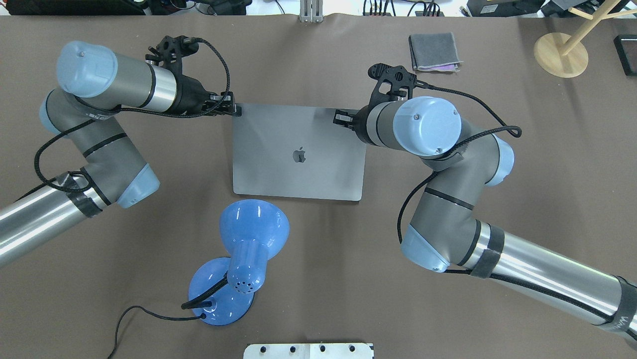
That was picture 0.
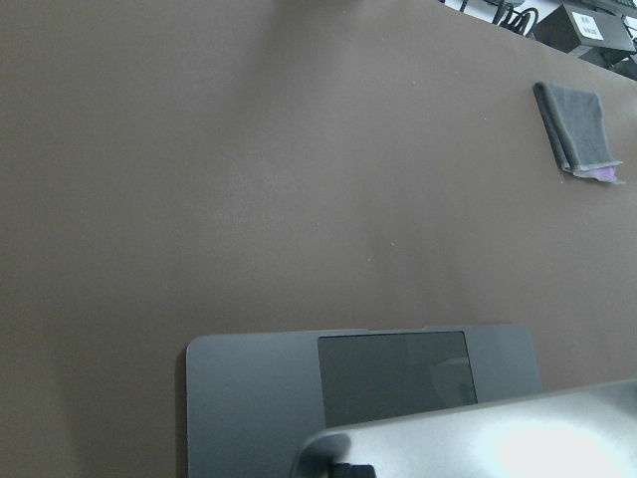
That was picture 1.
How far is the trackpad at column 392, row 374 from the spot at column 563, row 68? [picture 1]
approx. 537mm
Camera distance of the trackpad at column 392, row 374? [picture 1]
approx. 324mm
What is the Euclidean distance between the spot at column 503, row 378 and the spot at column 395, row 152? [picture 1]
approx. 210mm
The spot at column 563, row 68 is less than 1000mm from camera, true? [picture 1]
yes
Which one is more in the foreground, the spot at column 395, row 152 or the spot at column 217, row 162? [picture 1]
the spot at column 217, row 162
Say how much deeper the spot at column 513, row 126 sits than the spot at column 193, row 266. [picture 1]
approx. 240mm
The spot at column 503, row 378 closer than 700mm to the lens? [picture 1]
yes
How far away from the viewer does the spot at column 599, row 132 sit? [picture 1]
approx. 615mm
